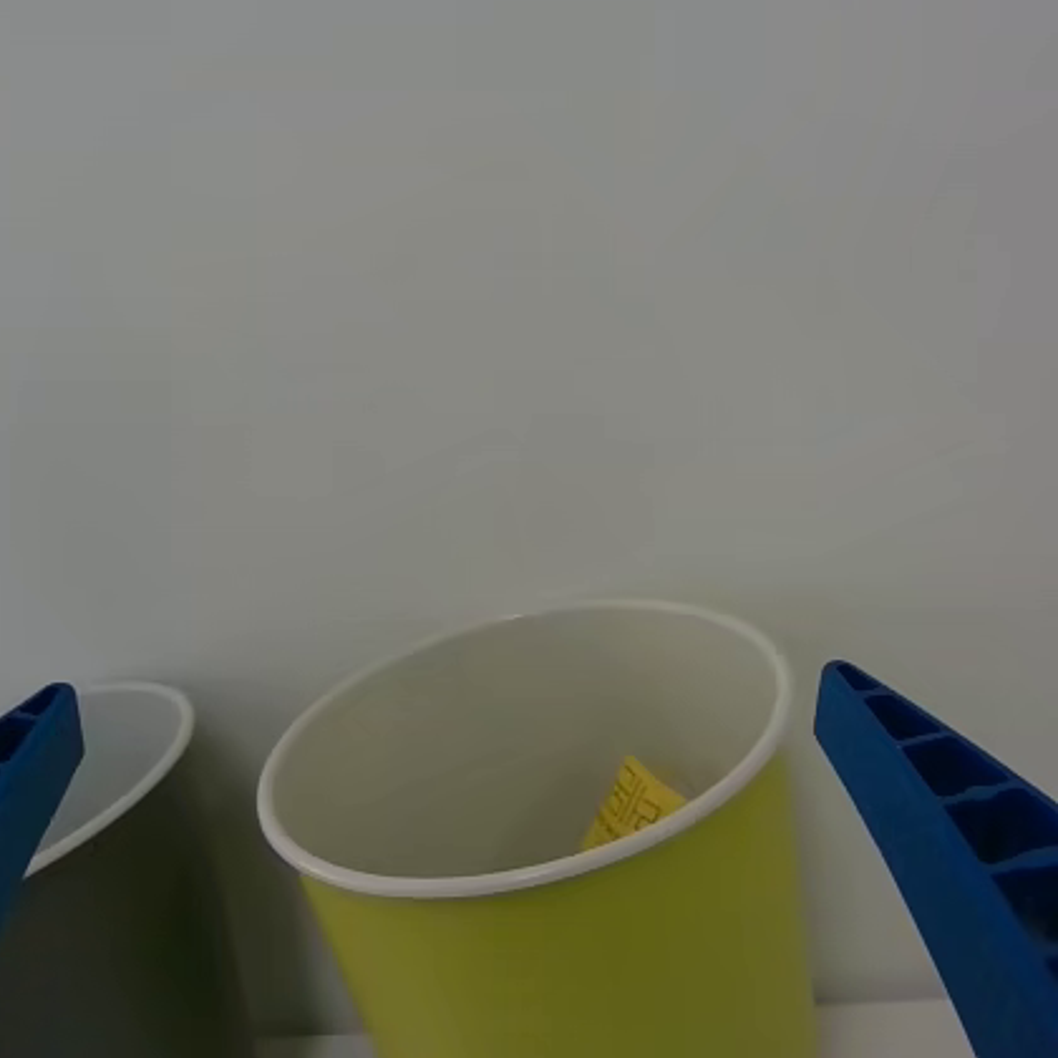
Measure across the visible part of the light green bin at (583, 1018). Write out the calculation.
Real size ≈ 16.6 cm
Edge pixels: (329, 942), (801, 903)
Size in pixels = √((801 - 329)² + (942 - 903)²) = 474 px
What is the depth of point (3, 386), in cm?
50.0
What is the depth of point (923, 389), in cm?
41.8
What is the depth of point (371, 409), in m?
0.466
